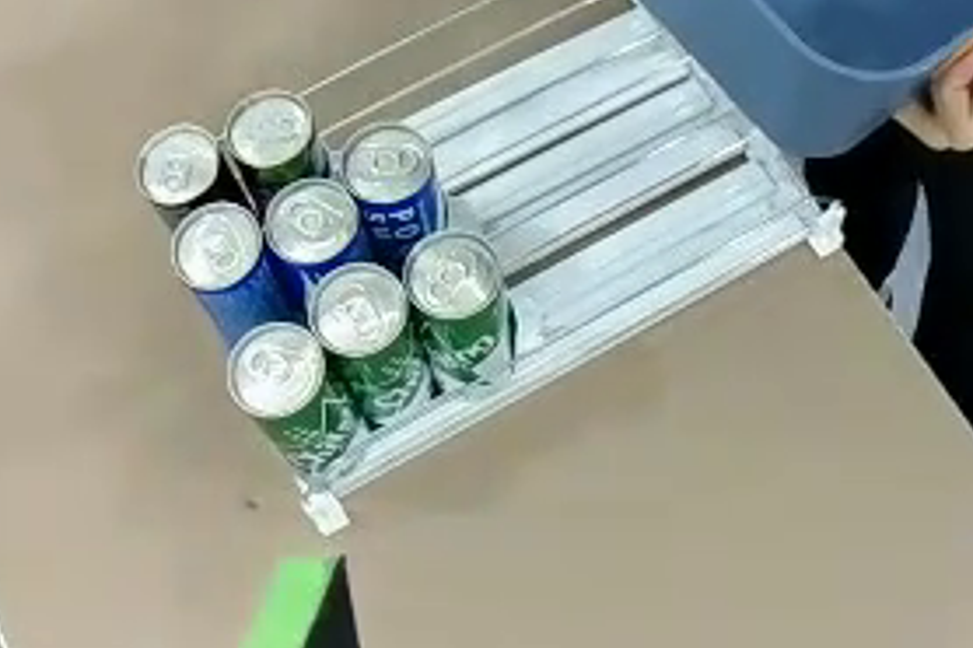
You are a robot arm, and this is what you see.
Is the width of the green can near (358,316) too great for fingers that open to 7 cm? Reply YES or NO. NO
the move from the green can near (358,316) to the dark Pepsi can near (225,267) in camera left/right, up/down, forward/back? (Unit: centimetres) left by 7.6, up by 2.5, forward by 0.7
